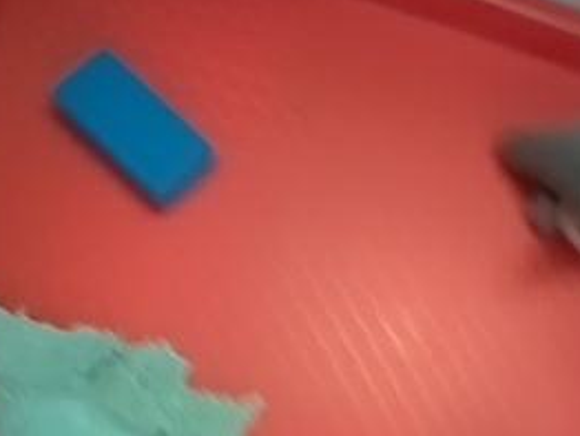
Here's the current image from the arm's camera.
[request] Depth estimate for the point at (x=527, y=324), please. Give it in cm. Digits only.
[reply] 27.4
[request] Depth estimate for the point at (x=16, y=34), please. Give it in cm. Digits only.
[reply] 30.6
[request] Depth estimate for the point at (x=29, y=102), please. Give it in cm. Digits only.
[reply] 29.7
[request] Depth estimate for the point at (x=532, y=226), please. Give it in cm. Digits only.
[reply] 28.7
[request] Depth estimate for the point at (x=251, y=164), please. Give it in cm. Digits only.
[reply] 29.1
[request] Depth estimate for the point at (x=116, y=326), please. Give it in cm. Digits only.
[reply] 27.0
